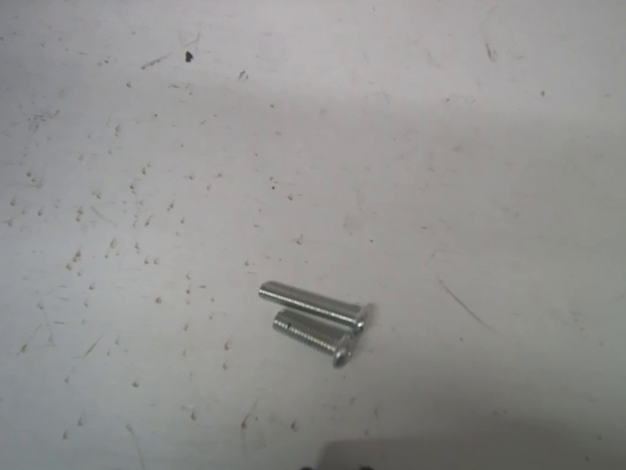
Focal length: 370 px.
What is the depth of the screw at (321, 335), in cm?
10.4
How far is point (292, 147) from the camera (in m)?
0.12
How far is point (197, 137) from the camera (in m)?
0.12
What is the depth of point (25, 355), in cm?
10.6
